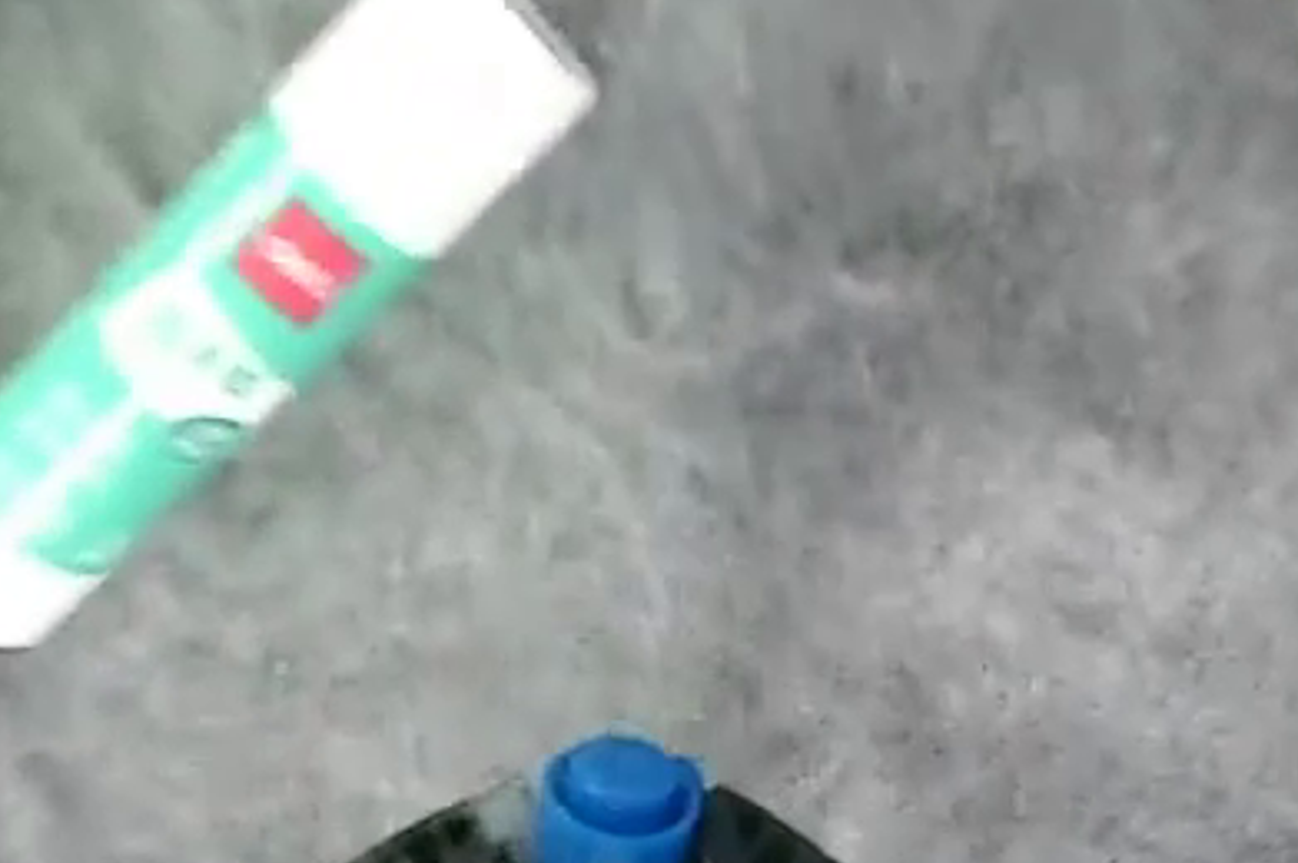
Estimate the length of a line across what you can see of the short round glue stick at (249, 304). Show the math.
Actual span ≈ 2.0 cm
Edge pixels: (161, 214), (316, 373)
Span in the image = √((316 - 161)² + (373 - 214)²) = 222 px
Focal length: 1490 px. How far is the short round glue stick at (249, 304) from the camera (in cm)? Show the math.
Depth = focal length · actual span / span in the image = 1490 · 2.0 / 222 = 13.4 cm
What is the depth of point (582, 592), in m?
0.169
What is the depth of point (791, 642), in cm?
17.0
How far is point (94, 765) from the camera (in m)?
0.179
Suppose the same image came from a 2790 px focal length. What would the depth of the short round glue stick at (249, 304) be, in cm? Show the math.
Depth = focal length · actual span / span in the image = 2790 · 2.0 / 222 = 25.1 cm
